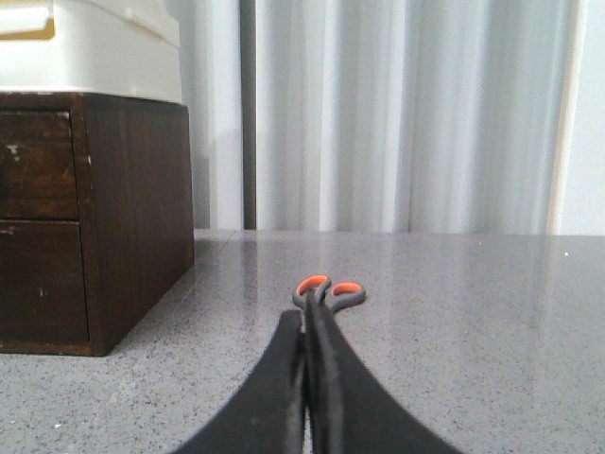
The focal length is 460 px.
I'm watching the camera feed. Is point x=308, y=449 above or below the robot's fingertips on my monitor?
Point x=308, y=449 appears below the robot's fingertips in the picture.
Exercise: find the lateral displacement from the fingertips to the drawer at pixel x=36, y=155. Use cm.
20.1cm to the left or so.
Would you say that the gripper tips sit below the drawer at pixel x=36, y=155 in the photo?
Yes.
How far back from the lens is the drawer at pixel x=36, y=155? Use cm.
35.0cm.
